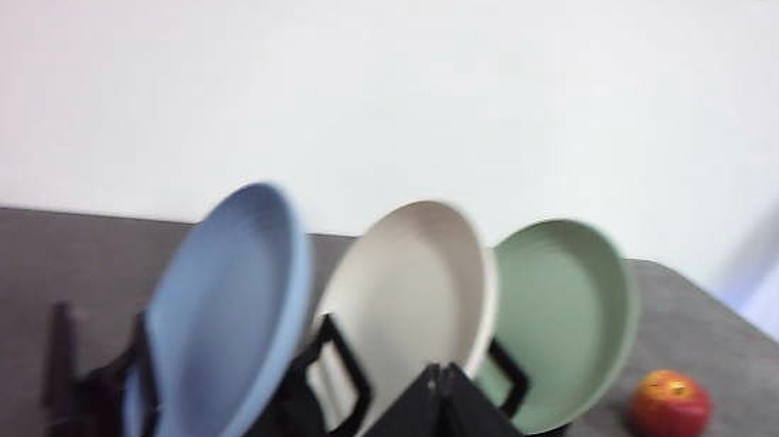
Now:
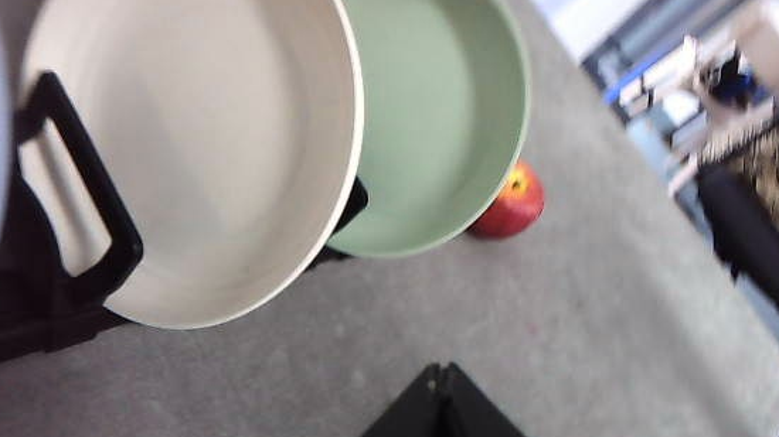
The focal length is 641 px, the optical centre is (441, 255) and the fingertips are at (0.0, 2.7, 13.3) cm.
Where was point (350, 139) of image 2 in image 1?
[482, 311]
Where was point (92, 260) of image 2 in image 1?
[344, 422]
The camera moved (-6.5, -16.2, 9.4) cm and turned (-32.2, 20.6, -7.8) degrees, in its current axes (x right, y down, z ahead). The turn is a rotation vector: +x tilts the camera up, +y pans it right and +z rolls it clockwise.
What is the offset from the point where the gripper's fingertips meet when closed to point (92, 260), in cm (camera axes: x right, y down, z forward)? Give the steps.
In image 1: (344, 422)
Lens distortion: small
Without the rotation = (344, 422) rotated by (32.2, -20.6, 7.8) degrees = (72, 10)
Shift in y = 10 - 260 = -250 px
Pixels from centre = 10 - 255 = -245 px
Depth = (focal length * move down - pixels from centre * move ahead) / shift = (641 * (-16.2) - (-245) * 9.4) / (-250) = (-10384.2 - (-2303)) / (-250) = -8081.2 / (-250) = 32.3 cm
Right of the camera ≈ -17.3 cm
Down from the camera ≈ 0.3 cm
From the fingertips = (right, down, depth) - fingertips = (-17.3, 0.3, 32.3) - (0.0, 2.7, 13.3) = (-17.3, -2.4, 19.0) cm
If I closed now, would that point be between the fingertips? no
